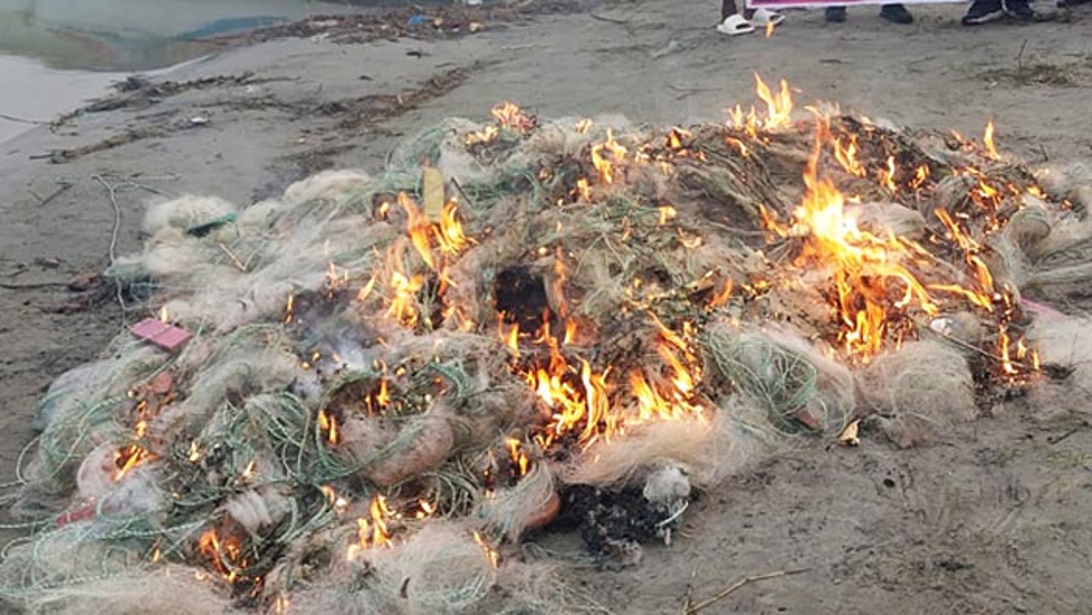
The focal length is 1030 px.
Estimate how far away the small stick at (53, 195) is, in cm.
804.7
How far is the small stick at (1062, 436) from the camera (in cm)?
377.8
